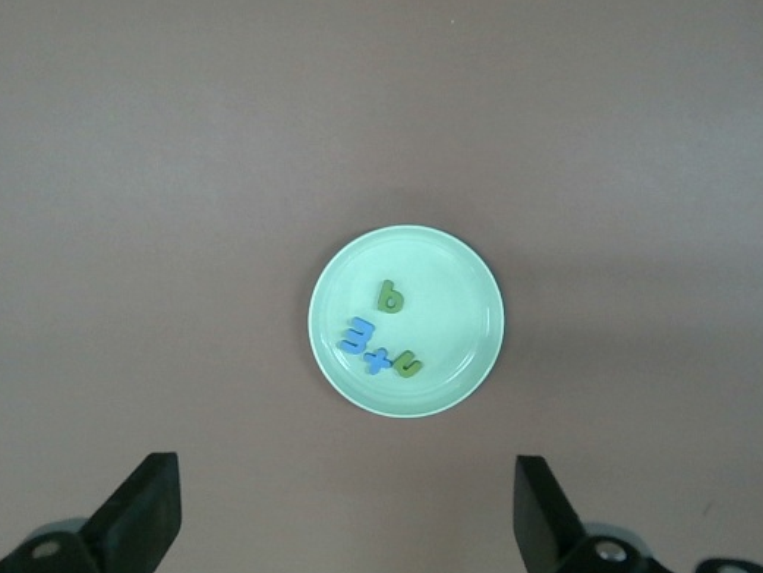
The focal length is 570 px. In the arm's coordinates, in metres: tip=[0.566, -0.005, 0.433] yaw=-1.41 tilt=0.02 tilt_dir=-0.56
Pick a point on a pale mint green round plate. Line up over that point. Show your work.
Pale mint green round plate: at (422, 346)
Going straight down, the gripper lands at: (368, 302)
Offset right in the image ~ 0.057 m
Offset up in the image ~ -0.049 m
Image right, in the arm's axes = (cos(yaw), sin(yaw)) = (cos(-1.41), sin(-1.41)) = (0.160, -0.987)
Image up, in the arm's axes = (-sin(yaw), cos(yaw)) = (0.987, 0.160)
Move = offset right * image right + offset up * image up = 0.057 * (0.160, -0.987) + (-0.049) * (0.987, 0.160) = (-0.039, -0.064) m
Goal = tip + move = (0.566, -0.005) + (-0.039, -0.064) = (0.527, -0.069) m
Length of the move = sqrt((-0.039)**2 + (-0.064)**2) = 0.075 m
Already lined up (within 0.02 m)? 0.075 >= 0.02, so no
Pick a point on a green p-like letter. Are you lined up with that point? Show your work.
Green p-like letter: at (388, 299)
Going straight down, the gripper lands at: (368, 302)
Offset right in the image ~ 0.023 m
Offset up in the image ~ 0.002 m
Image right, in the arm's axes = (cos(yaw), sin(yaw)) = (cos(-1.41), sin(-1.41)) = (0.160, -0.987)
Image up, in the arm's axes = (-sin(yaw), cos(yaw)) = (0.987, 0.160)
Move = offset right * image right + offset up * image up = 0.023 * (0.160, -0.987) + 0.002 * (0.987, 0.160) = (0.006, -0.022) m
Goal = tip + move = (0.566, -0.005) + (0.006, -0.022) = (0.572, -0.027) m
Length of the move = sqrt(0.006**2 + (-0.022)**2) = 0.023 m
Lined up (within 0.02 m)? 0.023 >= 0.02, so no
